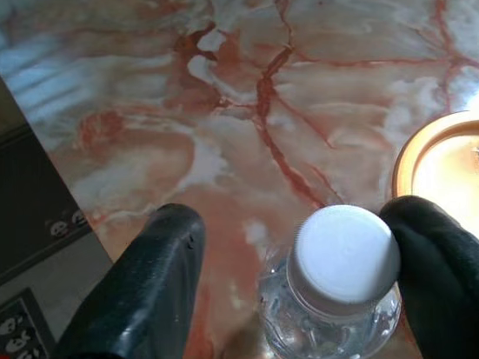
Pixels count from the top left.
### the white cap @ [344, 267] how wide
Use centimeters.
2.7 cm or so.

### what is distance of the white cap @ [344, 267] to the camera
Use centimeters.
Roughly 8.8 cm from the viewpoint.

